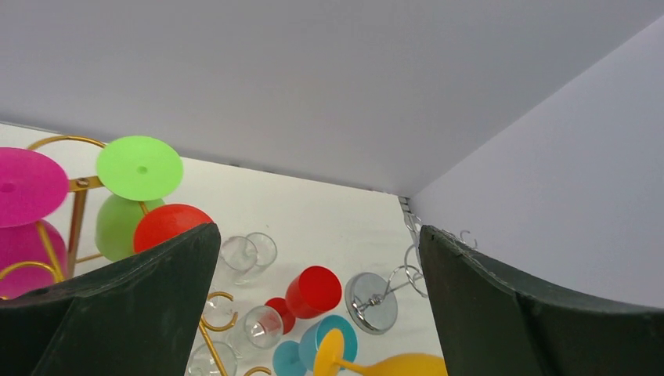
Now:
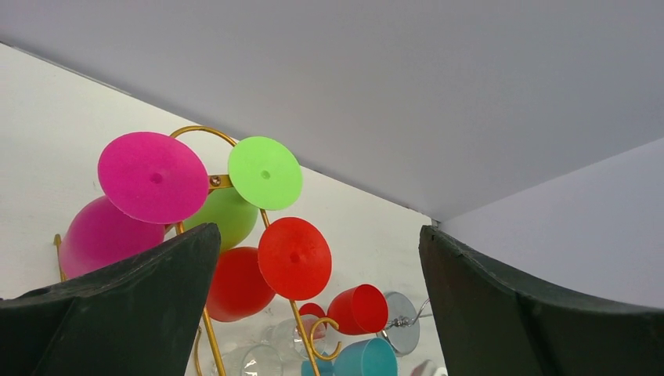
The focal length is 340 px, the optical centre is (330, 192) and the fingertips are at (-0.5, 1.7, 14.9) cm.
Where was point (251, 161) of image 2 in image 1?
[124, 159]
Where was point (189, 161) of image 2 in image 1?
[46, 168]
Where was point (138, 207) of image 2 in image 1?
out of view
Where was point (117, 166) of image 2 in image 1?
out of view
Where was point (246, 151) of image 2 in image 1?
[116, 151]
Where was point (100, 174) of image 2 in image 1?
out of view
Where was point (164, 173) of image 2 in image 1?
[17, 182]
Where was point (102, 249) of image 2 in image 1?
out of view
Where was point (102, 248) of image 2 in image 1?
out of view
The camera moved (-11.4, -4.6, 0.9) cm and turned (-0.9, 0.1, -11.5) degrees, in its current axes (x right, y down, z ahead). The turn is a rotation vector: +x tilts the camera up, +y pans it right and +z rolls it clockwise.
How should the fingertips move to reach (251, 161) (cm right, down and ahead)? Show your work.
Same point in image 1: (124, 159)
Lens distortion: small
With the camera's turn undone = (124, 159) rotated by (0.9, -0.1, 11.5) degrees = (134, 113)
Disparity in x = 134 − 251 = -117 px
Pixels from centre = 134 − 330 = -196 px
Depth = (focal length × move right − pixels from centre × move ahead) ÷ disparity = (340 × (-11.4) − (-196) × 0.9) ÷ (-117) = (-3876 − (-176.4)) ÷ (-117) = -3699.6 ÷ (-117) = 31.6 cm
Right of the camera = (x − centre x) × depth ÷ focal length = (251 − 330) × 31.6 ÷ 340 = -7.3 cm
Down from the camera = (y − centre y) × depth ÷ focal length = (161 − 192) × 31.6 ÷ 340 = -2.9 cm
Offset = (right, down, depth) − fingertips = (-7.3, -2.9, 31.6) − (-0.5, 1.7, 14.9) = (-6.8, -4.6, 16.7) cm
Would closing now pinch that exact spot? no
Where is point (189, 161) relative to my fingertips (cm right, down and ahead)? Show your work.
Same point in image 1: (46, 168)
Lens distortion: small
With the camera's turn undone = (46, 168) rotated by (0.9, -0.1, 11.5) degrees = (55, 106)
Disparity in x = 55 − 189 = -134 px
Pixels from centre = 55 − 330 = -275 px
Depth = (focal length × move right − pixels from centre × move ahead) ÷ disparity = (340 × (-11.4) − (-275) × 0.9) ÷ (-134) = (-3876 − (-247.5)) ÷ (-134) = -3628.5 ÷ (-134) = 27.1 cm
Right of the camera = (x − centre x) × depth ÷ focal length = (189 − 330) × 27.1 ÷ 340 = -11.2 cm
Down from the camera = (y − centre y) × depth ÷ focal length = (161 − 192) × 27.1 ÷ 340 = -2.5 cm
Offset = (right, down, depth) − fingertips = (-11.2, -2.5, 27.1) − (-0.5, 1.7, 14.9) = (-10.7, -4.2, 12.2) cm
Would closing now pinch that exact spot? no
